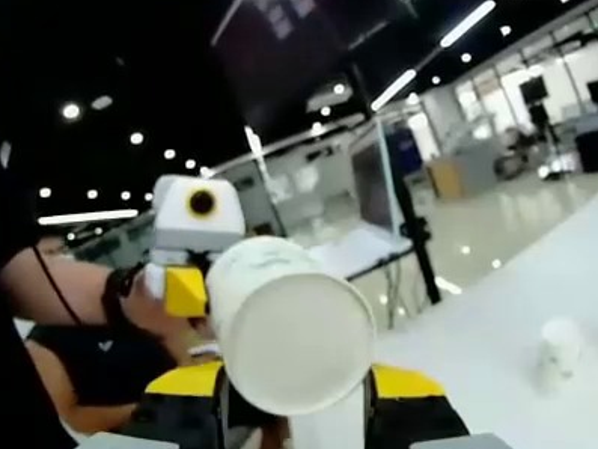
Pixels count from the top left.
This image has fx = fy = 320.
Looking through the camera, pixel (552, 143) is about 3.872 m away.
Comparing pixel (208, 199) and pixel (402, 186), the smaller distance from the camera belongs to pixel (208, 199).
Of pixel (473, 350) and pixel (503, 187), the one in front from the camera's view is pixel (473, 350).
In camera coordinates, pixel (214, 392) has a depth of 0.085 m.
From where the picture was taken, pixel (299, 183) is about 5.722 m away.
